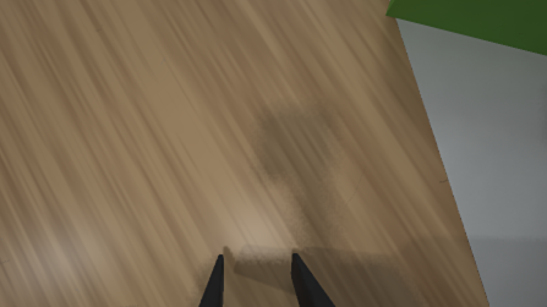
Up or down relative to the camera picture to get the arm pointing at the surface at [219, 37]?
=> up
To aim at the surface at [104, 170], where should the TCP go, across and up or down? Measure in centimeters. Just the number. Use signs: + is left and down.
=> (8.1, -3.7)
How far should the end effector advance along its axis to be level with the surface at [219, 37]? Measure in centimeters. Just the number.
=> 5.4
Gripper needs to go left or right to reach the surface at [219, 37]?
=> left
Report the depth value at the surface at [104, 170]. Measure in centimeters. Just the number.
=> 14.6
